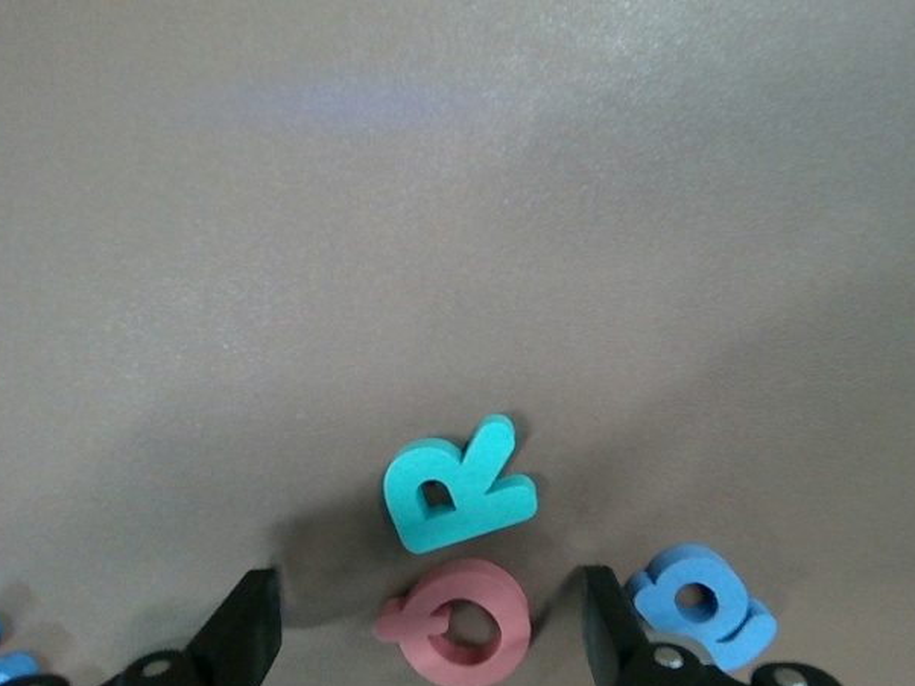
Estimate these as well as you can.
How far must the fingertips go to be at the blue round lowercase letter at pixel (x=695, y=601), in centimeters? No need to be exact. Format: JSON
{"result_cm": 7}
